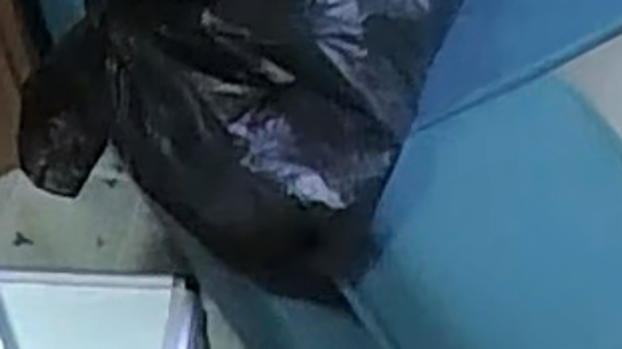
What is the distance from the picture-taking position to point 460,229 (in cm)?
73.4

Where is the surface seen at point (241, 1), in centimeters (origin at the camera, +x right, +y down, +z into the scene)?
(-3.8, -9.6, 68.4)

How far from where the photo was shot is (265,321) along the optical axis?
2.655 ft

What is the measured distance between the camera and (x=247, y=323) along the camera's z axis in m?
0.831

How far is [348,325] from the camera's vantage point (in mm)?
755

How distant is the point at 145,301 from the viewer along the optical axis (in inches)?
28.12

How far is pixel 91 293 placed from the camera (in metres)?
0.722

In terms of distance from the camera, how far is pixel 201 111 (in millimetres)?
670

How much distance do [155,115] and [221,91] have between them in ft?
0.190

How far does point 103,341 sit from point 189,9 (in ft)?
0.637

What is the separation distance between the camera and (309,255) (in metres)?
0.724

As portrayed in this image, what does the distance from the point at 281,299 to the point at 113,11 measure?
206mm

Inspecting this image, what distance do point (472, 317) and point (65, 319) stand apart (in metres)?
0.233

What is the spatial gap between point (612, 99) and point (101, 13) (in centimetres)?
32.1

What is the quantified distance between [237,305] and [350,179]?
0.188 m

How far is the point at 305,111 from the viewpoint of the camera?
675mm

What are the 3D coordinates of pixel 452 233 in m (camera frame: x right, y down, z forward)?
(0.082, 0.034, 0.733)

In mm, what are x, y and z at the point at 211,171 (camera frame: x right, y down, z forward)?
(-57, -2, 717)
